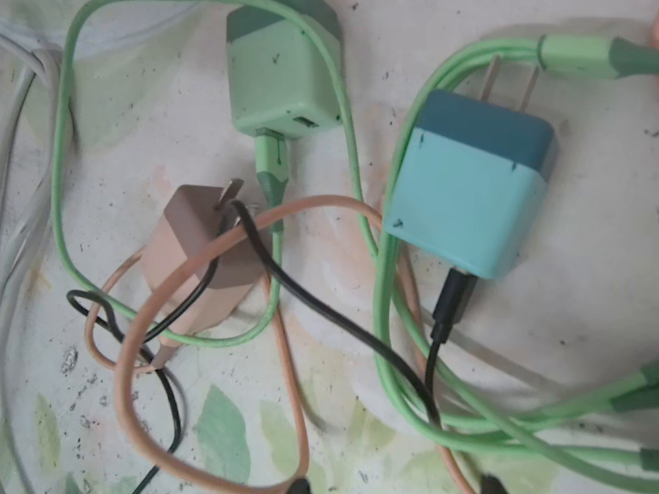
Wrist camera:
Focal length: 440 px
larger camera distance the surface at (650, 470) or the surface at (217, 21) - the surface at (217, 21)
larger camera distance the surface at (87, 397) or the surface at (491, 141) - the surface at (87, 397)
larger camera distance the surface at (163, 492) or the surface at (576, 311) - the surface at (163, 492)
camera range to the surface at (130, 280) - 24.8 cm
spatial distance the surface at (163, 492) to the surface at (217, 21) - 21.6 cm
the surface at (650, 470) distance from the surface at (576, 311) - 4.5 cm
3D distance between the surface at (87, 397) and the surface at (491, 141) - 25.2 cm
